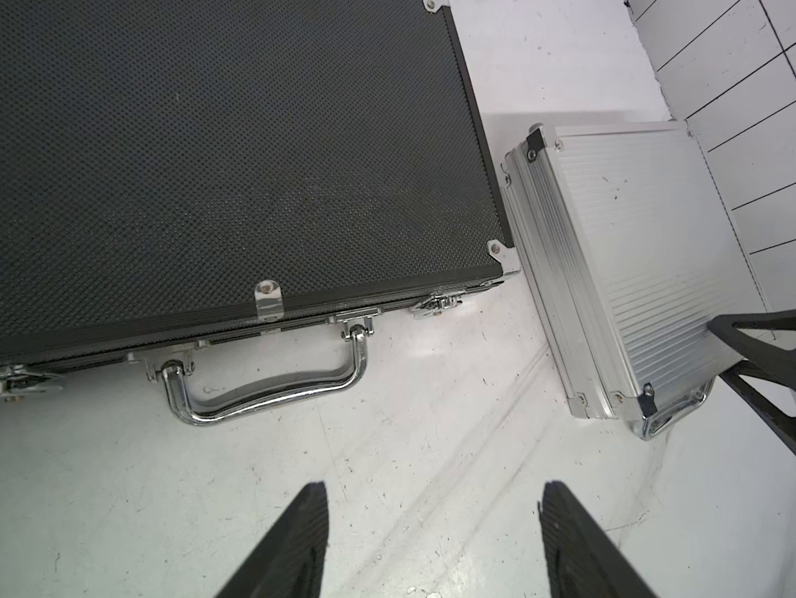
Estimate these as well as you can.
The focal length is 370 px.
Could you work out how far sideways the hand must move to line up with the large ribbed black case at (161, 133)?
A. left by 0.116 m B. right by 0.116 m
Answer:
A. left by 0.116 m
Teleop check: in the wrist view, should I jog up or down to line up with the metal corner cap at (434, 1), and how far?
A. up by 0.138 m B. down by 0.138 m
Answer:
A. up by 0.138 m
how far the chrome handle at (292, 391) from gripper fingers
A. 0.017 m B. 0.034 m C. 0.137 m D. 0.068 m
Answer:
C. 0.137 m
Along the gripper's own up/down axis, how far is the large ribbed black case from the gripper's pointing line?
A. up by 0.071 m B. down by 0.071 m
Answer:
A. up by 0.071 m
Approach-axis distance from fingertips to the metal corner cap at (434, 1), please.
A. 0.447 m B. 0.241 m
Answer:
B. 0.241 m
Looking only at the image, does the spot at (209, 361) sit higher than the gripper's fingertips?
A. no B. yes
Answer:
B. yes
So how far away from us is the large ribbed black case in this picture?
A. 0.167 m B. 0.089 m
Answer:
A. 0.167 m
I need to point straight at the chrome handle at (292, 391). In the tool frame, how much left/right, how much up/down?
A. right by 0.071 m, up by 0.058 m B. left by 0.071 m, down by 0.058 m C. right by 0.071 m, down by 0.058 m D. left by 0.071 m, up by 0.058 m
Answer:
B. left by 0.071 m, down by 0.058 m
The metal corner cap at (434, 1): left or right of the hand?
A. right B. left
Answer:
A. right
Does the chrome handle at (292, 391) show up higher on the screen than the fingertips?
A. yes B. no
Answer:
A. yes
